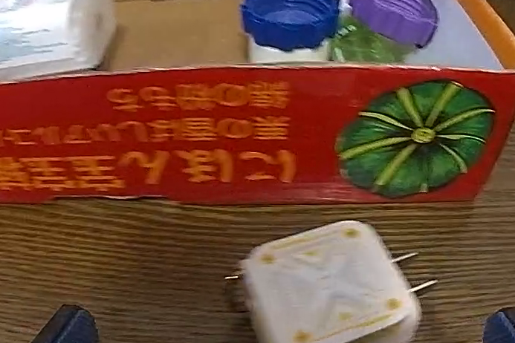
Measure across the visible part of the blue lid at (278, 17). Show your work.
True span ~ 5.2 cm
Endpoints: (241, 21), (341, 12)
Span in the image = sqrt((341 - 241)**2 + (21 - 12)**2) = 100 px
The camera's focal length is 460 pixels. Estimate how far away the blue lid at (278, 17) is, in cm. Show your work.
Depth = focal length * true span / span in the image = 460 * 5.2 / 100 = 23.9 cm
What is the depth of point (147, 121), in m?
0.15
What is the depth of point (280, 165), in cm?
17.1
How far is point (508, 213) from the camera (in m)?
0.19
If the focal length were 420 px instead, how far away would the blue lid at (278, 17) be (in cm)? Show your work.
Depth = focal length * true span / span in the image = 420 * 5.2 / 100 = 21.8 cm
